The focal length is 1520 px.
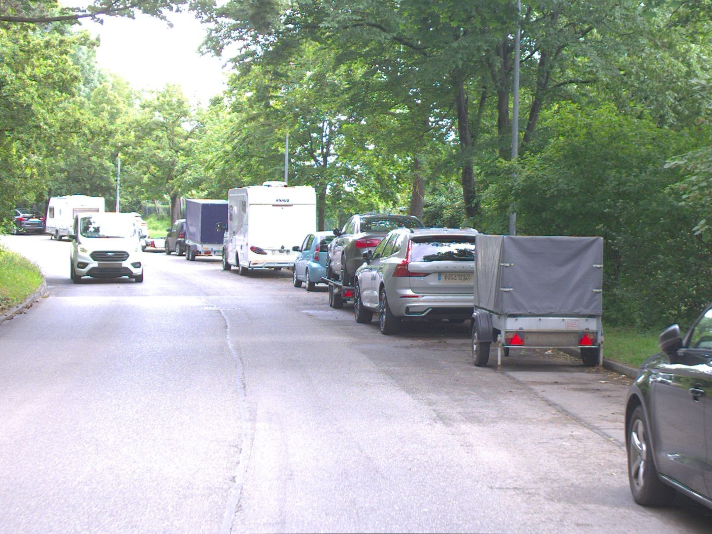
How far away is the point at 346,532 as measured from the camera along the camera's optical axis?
26.3 ft

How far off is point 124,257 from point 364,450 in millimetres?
33007

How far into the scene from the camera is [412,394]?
48.8 ft

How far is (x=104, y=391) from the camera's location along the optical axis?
15053 mm

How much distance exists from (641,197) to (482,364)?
23.3 ft

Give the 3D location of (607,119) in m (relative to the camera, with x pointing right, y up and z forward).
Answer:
(4.70, 2.75, 28.43)

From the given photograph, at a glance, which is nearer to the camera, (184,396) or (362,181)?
(184,396)

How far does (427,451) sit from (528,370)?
6816mm

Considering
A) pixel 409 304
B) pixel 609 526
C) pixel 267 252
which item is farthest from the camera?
pixel 267 252

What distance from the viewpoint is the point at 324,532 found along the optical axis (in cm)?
806

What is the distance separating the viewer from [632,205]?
899 inches

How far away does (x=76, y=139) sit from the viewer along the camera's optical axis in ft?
146

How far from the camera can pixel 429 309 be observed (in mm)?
22624

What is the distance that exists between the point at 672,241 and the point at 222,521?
1574 centimetres

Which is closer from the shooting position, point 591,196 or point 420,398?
point 420,398

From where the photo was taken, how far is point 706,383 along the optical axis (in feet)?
25.2

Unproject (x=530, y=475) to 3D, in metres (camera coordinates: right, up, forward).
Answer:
(1.15, -1.36, 10.05)

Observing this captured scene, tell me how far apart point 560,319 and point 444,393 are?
2824 millimetres

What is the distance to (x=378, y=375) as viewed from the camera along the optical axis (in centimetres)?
1690

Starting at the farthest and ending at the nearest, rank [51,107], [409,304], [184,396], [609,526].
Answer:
[51,107] > [409,304] > [184,396] > [609,526]

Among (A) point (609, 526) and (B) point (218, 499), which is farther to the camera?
(B) point (218, 499)

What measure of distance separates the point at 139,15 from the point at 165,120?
48.4 m

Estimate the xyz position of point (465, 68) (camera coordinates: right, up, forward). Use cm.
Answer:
(198, 356, 2758)
